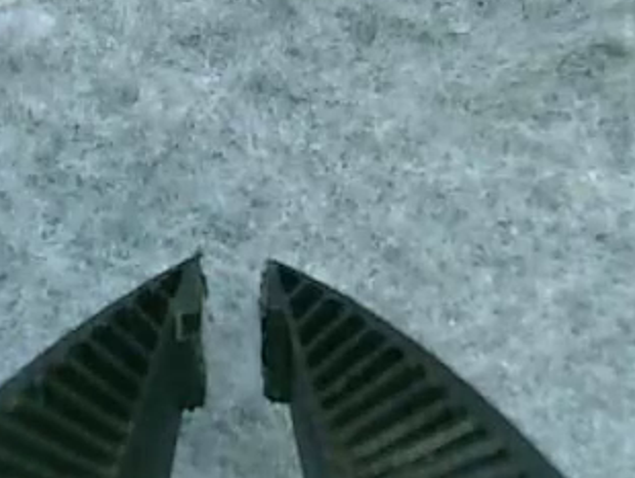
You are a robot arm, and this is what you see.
Input: Find the depth of the surface at (584, 327).
A: 6.5 centimetres
B: 57.1 centimetres
C: 13.4 centimetres
D: 27.7 centimetres
Output: C: 13.4 centimetres
Input: Is the surface at (453, 444) or is the surface at (593, 101) the farther one from the camera?
A: the surface at (593, 101)
B: the surface at (453, 444)
Output: A: the surface at (593, 101)
Input: What's the length of the vector from the surface at (472, 3) to the surface at (527, 325)?
A: 4.6 centimetres
B: 2.6 centimetres
Output: A: 4.6 centimetres
Input: How far is the surface at (586, 150) from where the picture was taken?
A: 13.3 centimetres
B: 6.2 centimetres
C: 1.4 centimetres
D: 2.9 centimetres
Output: A: 13.3 centimetres
Input: From where this photo was taken, how far away is the surface at (472, 3)?
A: 6.2 centimetres
B: 13.2 centimetres
Output: B: 13.2 centimetres
Input: What is the distance between the camera and the surface at (527, 325)?
A: 24.6 centimetres
B: 13.4 centimetres
Output: B: 13.4 centimetres
Input: I'd like to know the distance between the surface at (453, 444) and the surface at (586, 150).
A: 5.7 centimetres
B: 21.9 centimetres
C: 11.2 centimetres
D: 42.7 centimetres
Output: A: 5.7 centimetres
